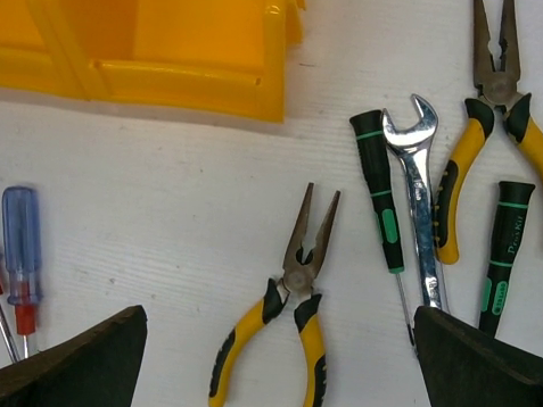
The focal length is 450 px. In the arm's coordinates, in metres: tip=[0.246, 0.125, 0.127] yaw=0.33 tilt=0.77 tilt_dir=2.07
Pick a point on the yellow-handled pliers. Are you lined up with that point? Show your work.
Yellow-handled pliers: pixel (302, 268)
Where the gripper would land if lowered straight down: (314, 270)
Gap right in the image ≈ -0.007 m
Gap up in the image ≈ 0.000 m
Image right, in the arm's axes = (cos(yaw), sin(yaw)) = (cos(0.33), sin(0.33)) = (0.946, 0.324)
Image up, in the arm's axes = (-sin(yaw), cos(yaw)) = (-0.324, 0.946)
Move = gap right × image right + gap up × image up = -0.007 × (0.946, 0.324) + 0.000 × (-0.324, 0.946) = (-0.007, -0.002) m
New position = tip + move = (0.246, 0.125) + (-0.007, -0.002) = (0.239, 0.123) m
Distance to move = √((-0.007)² + (-0.002)²) = 0.007 m
Lined up (within 0.02 m)? 0.007 < 0.02, so yes
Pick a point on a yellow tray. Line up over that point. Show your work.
Yellow tray: pixel (192, 41)
Where the gripper would land if lowered straight down: (314, 270)
Gap right in the image ≈ -0.075 m
Gap up in the image ≈ 0.142 m
Image right, in the arm's axes = (cos(yaw), sin(yaw)) = (cos(0.33), sin(0.33)) = (0.946, 0.324)
Image up, in the arm's axes = (-sin(yaw), cos(yaw)) = (-0.324, 0.946)
Move = gap right × image right + gap up × image up = -0.075 × (0.946, 0.324) + 0.142 × (-0.324, 0.946) = (-0.117, 0.110) m
New position = tip + move = (0.246, 0.125) + (-0.117, 0.110) = (0.129, 0.235) m
Distance to move = √((-0.117)² + 0.110²) = 0.161 m
Lined up already (within 0.02 m)? 0.161 ≥ 0.02, so no
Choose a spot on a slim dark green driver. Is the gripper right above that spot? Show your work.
Slim dark green driver: pixel (511, 212)
Where the gripper would land if lowered straight down: (314, 270)
Gap right in the image ≈ 0.112 m
Gap up in the image ≈ 0.034 m
Image right, in the arm's axes = (cos(yaw), sin(yaw)) = (cos(0.33), sin(0.33)) = (0.946, 0.324)
Image up, in the arm's axes = (-sin(yaw), cos(yaw)) = (-0.324, 0.946)
Move = gap right × image right + gap up × image up = 0.112 × (0.946, 0.324) + 0.034 × (-0.324, 0.946) = (0.095, 0.068) m
New position = tip + move = (0.246, 0.125) + (0.095, 0.068) = (0.341, 0.193) m
Distance to move = √(0.095² + 0.068²) = 0.117 m
Lined up (within 0.02 m)? 0.117 ≥ 0.02, so no
